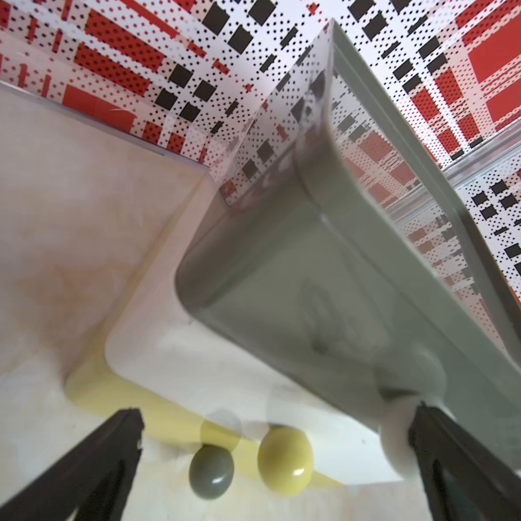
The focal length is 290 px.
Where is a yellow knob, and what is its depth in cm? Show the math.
Location: (284, 460)
Opposite edges: (257, 461), (314, 461)
Size in pixels = 314 - 257 = 57 px
Real size ~ 2.9 cm
Distance = focal length * real size / size in pixels = 290 * 2.9 / 57 = 14.8 cm
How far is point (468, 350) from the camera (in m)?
0.090
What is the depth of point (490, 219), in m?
0.550
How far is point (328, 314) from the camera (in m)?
0.088
